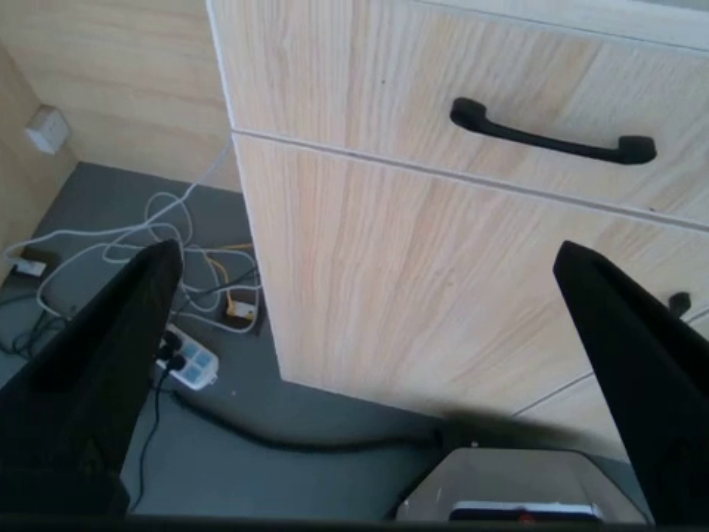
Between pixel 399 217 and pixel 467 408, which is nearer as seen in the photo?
pixel 399 217

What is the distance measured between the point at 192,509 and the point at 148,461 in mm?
121

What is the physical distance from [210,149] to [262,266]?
59.4cm

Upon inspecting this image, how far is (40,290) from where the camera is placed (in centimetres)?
101.7

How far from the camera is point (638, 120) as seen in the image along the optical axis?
29.4 centimetres

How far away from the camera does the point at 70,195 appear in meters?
1.125

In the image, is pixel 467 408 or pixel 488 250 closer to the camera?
pixel 488 250

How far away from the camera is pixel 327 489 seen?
898 millimetres

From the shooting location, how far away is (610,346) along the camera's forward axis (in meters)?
0.109

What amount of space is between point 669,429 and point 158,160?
1.178 m

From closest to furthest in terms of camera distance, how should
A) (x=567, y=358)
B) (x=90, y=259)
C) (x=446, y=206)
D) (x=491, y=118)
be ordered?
(x=491, y=118) → (x=446, y=206) → (x=567, y=358) → (x=90, y=259)

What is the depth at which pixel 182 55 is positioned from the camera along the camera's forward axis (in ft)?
2.771

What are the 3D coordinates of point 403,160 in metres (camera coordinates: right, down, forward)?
(0.037, -0.077, 0.361)

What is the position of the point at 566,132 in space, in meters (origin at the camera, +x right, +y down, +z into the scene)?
(0.133, -0.084, 0.311)

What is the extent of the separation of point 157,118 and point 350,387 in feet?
2.199

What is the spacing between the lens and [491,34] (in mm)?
266

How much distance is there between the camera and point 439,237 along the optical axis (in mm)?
433

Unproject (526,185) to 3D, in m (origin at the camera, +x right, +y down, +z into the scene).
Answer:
(0.125, -0.058, 0.358)

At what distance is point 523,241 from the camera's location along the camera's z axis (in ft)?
1.366

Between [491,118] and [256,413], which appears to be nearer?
[491,118]

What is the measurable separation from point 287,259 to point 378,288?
4.14 inches

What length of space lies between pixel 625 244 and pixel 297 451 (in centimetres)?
72.2

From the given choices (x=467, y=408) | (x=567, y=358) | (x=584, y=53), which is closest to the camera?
(x=584, y=53)
